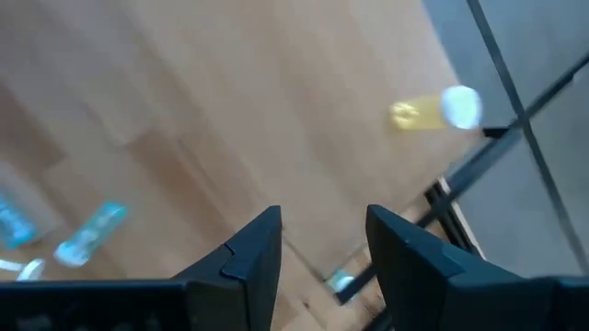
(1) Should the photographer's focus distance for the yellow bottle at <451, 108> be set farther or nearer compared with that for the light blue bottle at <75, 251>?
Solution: Nearer
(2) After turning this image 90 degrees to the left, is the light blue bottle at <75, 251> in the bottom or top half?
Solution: Bottom
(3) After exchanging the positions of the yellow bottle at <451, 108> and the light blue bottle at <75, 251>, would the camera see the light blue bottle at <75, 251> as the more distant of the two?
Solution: No
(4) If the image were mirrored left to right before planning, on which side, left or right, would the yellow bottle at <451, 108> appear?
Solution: Left
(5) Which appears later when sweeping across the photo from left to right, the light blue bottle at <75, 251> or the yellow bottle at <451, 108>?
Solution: The yellow bottle
